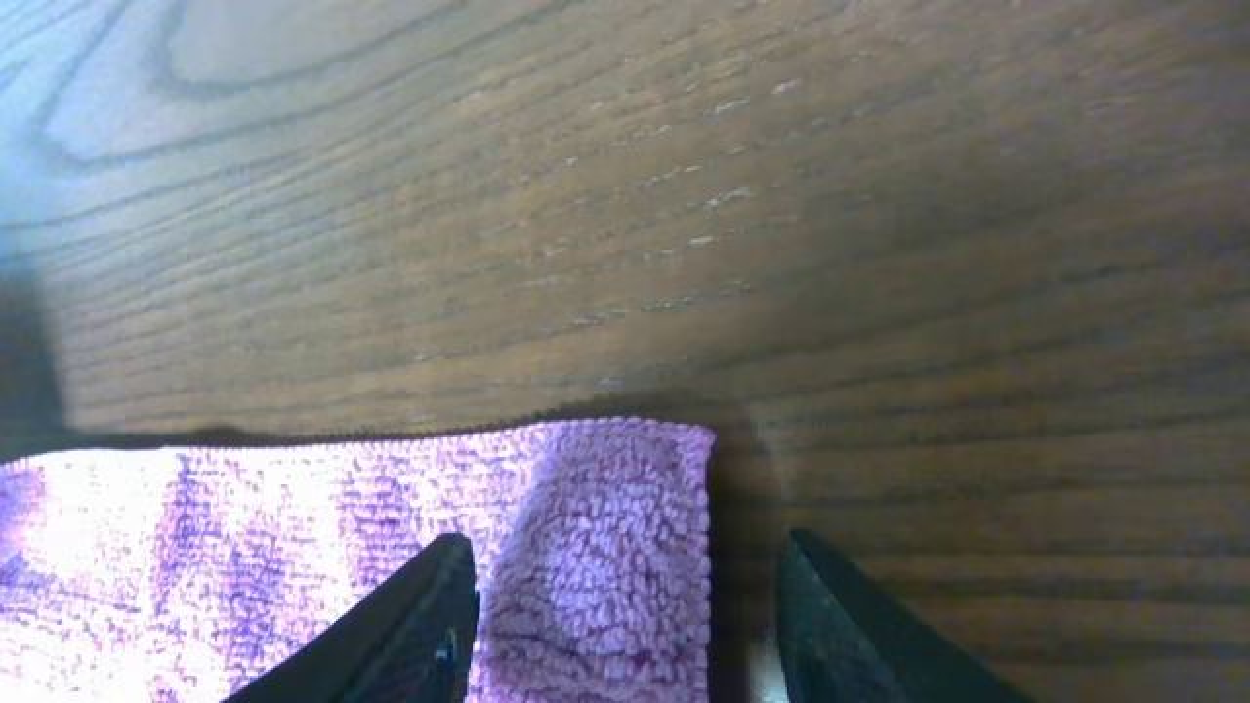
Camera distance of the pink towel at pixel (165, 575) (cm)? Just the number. 16.8
